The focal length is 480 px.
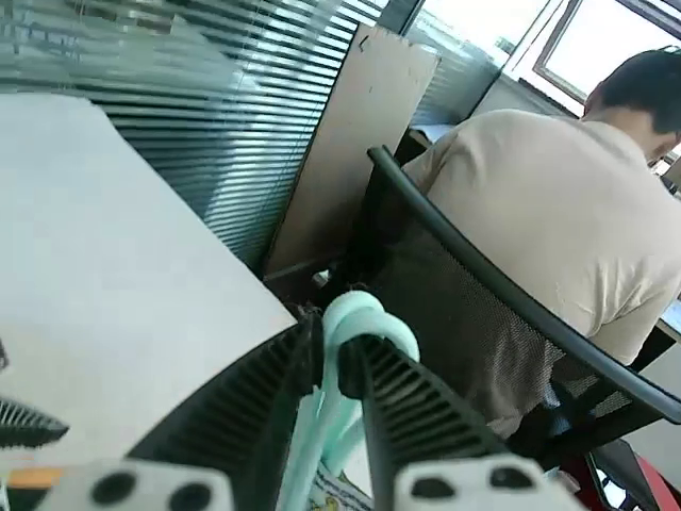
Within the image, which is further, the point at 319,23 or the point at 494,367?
the point at 319,23

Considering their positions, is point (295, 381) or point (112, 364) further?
point (112, 364)

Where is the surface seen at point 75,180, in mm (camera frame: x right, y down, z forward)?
(-335, -92, 585)

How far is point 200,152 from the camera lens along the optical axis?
0.981 metres

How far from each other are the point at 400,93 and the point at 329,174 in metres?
0.281

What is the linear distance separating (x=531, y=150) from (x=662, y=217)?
20.8cm

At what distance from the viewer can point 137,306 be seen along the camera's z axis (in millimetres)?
491

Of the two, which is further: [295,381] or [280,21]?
[280,21]

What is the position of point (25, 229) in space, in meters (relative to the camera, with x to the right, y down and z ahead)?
(-0.335, -0.027, 0.494)

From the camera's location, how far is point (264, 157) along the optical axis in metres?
1.111

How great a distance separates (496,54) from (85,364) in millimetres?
1650

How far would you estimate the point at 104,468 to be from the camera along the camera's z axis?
0.248 ft

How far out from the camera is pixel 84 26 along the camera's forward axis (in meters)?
0.688

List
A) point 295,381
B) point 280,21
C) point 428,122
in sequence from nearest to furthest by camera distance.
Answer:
point 295,381, point 280,21, point 428,122

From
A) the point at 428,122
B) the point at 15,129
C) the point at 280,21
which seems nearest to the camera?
the point at 15,129

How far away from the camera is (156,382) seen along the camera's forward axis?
1.436 feet

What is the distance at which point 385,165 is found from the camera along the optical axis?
60.8 centimetres

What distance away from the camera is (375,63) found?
111.0 cm

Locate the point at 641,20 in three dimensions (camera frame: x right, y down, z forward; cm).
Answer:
(101.8, -82.5, 167.8)

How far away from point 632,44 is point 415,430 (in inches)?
81.65

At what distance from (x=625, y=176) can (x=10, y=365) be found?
0.783 meters

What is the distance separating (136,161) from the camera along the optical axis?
67.8 centimetres

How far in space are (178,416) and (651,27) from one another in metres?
2.081
